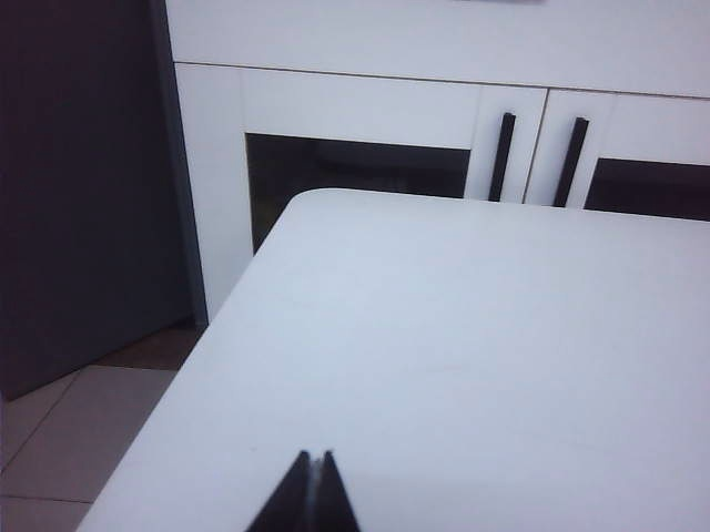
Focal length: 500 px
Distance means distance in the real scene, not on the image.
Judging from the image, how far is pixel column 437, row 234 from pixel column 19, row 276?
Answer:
about 107.3 centimetres
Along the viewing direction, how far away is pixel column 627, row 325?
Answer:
about 36.0 centimetres
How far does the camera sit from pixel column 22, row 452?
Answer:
about 117.1 centimetres
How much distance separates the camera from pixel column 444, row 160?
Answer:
about 58.4 centimetres
